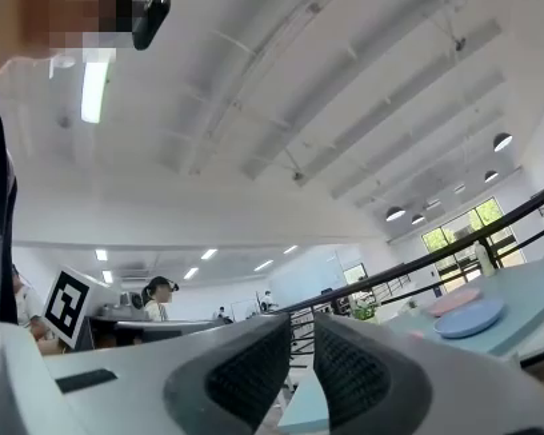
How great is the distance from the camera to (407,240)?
5548mm

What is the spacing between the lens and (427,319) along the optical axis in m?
0.675

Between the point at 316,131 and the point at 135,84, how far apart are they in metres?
2.949

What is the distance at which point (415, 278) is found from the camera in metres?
5.941

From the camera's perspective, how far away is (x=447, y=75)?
248.8cm

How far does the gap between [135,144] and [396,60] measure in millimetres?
4164

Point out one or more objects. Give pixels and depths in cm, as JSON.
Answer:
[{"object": "blue plate", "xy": [471, 323], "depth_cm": 39.3}]

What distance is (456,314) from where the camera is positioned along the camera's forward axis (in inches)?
19.90

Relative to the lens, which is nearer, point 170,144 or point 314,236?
point 170,144

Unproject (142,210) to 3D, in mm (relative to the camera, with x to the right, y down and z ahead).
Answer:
(-1779, -96, 2590)

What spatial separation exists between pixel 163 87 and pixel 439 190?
7.338 m

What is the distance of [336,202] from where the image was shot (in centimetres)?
563.5

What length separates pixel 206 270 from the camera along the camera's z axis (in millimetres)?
5936

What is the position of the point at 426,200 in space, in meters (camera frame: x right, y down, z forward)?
(5.052, -0.557, 5.480)

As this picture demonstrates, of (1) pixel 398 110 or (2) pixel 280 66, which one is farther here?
(1) pixel 398 110

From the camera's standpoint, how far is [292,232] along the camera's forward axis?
4.068m

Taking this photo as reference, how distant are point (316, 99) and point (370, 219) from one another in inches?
190.30
